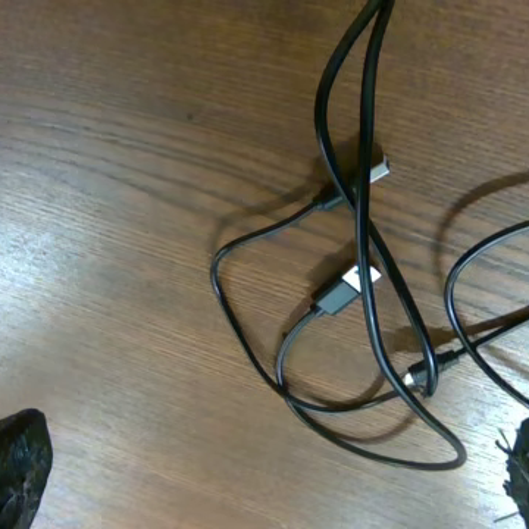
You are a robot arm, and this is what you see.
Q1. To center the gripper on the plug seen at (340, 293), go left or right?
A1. Right.

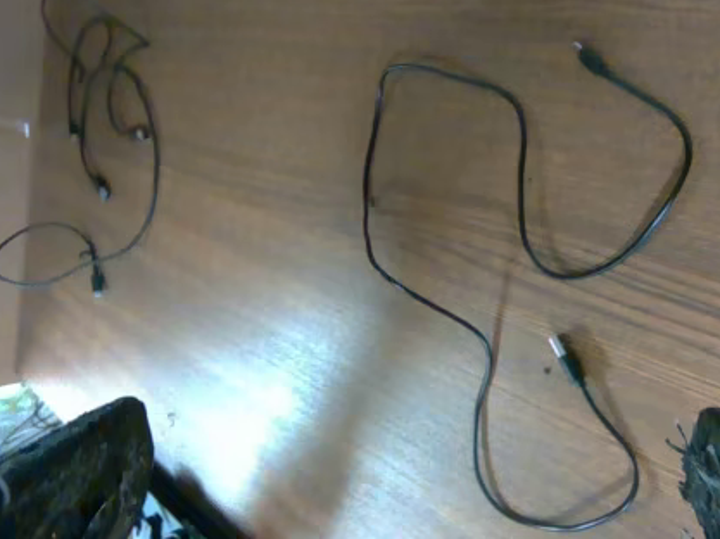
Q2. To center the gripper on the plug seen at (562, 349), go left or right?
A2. Right.

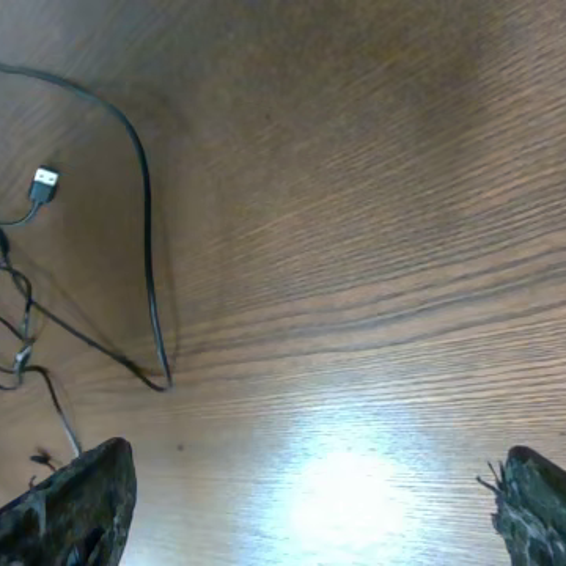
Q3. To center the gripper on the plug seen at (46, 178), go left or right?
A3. Left.

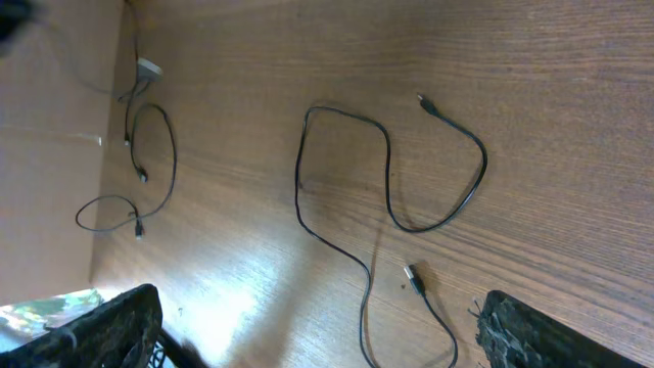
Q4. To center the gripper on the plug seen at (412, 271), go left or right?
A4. Right.

